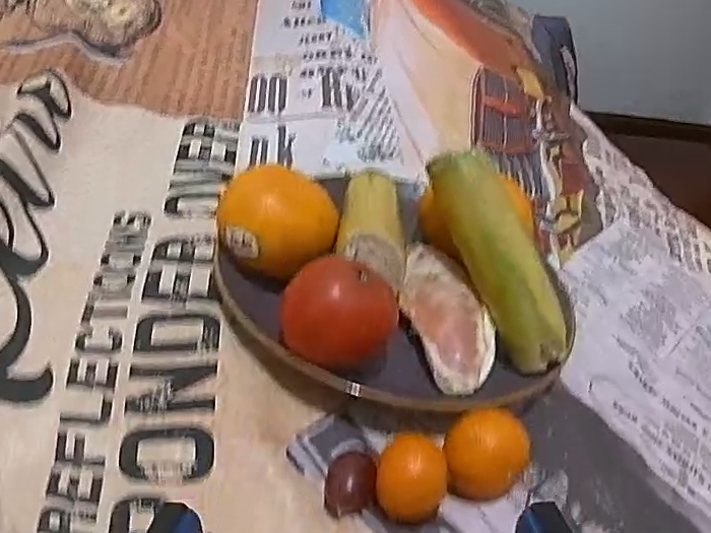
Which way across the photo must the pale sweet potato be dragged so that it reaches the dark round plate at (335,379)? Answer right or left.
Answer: Left.
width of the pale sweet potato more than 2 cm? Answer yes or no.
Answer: Yes.
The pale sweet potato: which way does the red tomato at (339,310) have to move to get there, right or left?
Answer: Right.
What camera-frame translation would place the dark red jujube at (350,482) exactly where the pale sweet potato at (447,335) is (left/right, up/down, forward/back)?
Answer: Right by 4.5 cm; up by 6.0 cm; forward by 4.7 cm.
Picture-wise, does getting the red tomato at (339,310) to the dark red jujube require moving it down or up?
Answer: Down.
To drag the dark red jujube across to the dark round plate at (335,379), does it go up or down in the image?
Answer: Up.
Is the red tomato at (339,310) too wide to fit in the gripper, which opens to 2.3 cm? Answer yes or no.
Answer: Yes.
